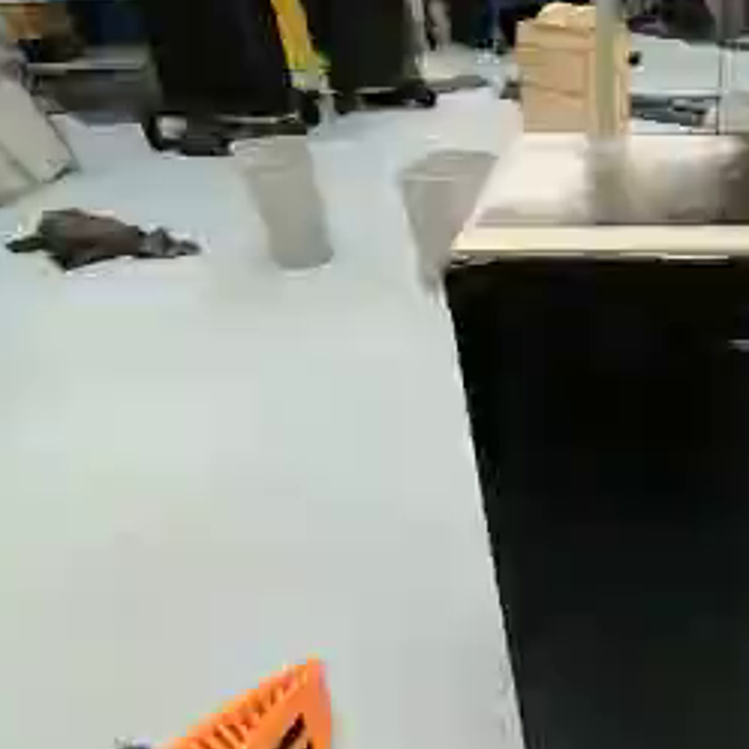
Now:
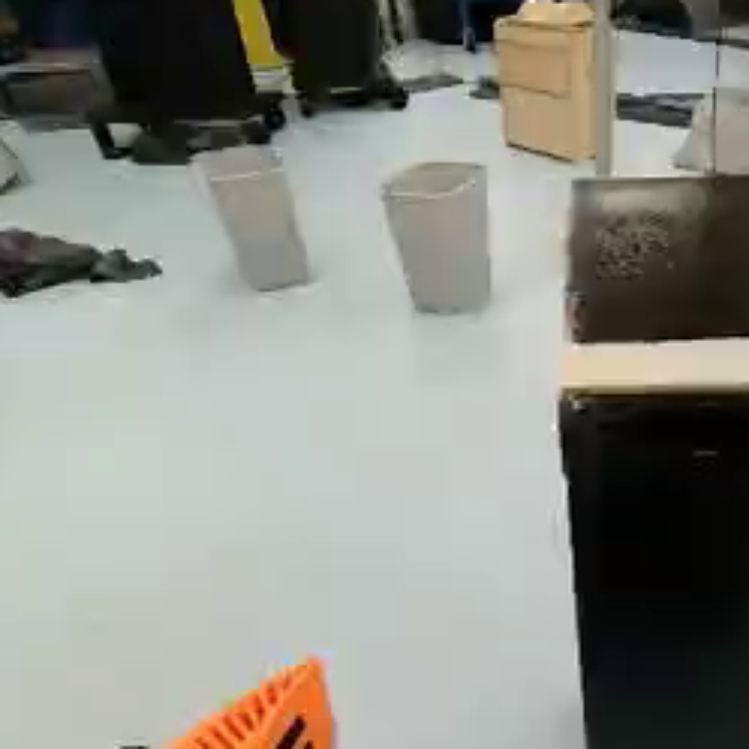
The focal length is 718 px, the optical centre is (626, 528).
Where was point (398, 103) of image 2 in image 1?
[427, 103]
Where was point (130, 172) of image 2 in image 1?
[176, 162]
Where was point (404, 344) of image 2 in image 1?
[415, 315]
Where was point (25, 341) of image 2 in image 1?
[74, 307]
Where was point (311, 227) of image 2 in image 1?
[337, 212]
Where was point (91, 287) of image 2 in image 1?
[136, 262]
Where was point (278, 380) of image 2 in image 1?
[299, 343]
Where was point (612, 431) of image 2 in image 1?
[486, 278]
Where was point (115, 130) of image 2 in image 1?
[163, 123]
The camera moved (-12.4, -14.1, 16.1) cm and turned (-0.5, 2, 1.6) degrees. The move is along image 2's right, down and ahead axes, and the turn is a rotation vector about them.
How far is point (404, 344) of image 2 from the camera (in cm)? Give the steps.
Same point in image 1: (415, 315)
Lens distortion: small
Corrected for the turn = (415, 315) rotated by (0.5, -2, -1.6) degrees = (381, 312)
Parallax in y = 312 − 344 = -32 px
Pixels from centre = 312 − 528 = -216 px
Depth = (focal length × move down − pixels from centre × move ahead) ÷ parallax = (718 × (-14.1) − (-216) × 16.1) ÷ (-32) = (-10123.8 − (-3477.6)) ÷ (-32) = -6646.2 ÷ (-32) = 207.7 cm
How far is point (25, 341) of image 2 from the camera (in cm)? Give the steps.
Same point in image 1: (74, 307)
Lens distortion: too large to triangulate
Depth ≈ 213.6 cm
